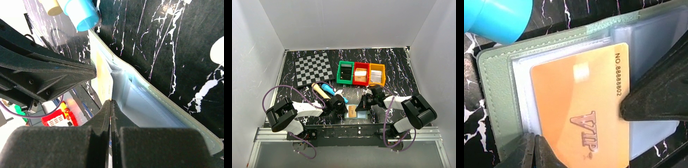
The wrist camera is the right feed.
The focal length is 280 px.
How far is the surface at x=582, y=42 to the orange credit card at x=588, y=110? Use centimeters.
Approximately 3.7 centimeters.
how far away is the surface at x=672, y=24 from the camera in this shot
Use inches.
Approximately 7.5 inches.
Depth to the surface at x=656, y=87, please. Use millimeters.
Approximately 153 millimeters.
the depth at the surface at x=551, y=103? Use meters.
Approximately 0.143 meters.
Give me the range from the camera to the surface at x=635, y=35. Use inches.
Approximately 6.5 inches.
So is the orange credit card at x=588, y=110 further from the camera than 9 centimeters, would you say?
Yes.
